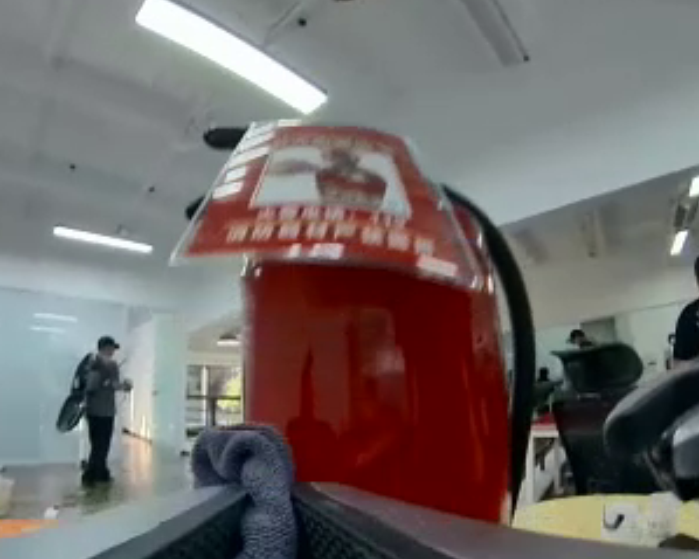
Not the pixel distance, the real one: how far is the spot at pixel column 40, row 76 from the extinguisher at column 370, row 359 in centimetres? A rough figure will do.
395 centimetres
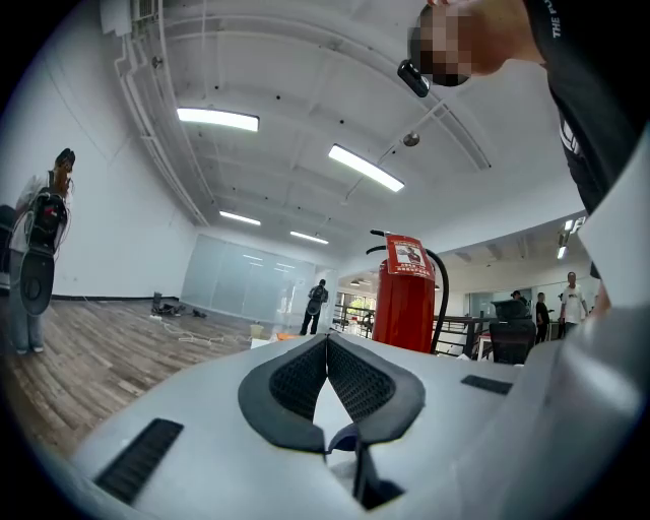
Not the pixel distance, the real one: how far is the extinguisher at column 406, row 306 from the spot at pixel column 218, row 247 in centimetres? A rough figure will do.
582 centimetres
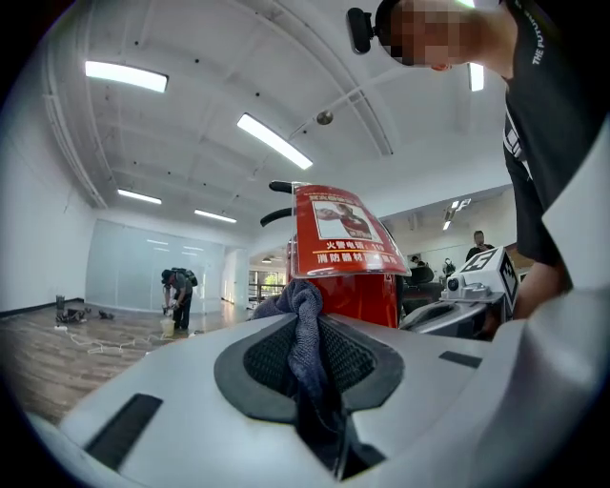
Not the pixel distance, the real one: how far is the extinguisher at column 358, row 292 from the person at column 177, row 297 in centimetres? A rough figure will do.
341 centimetres
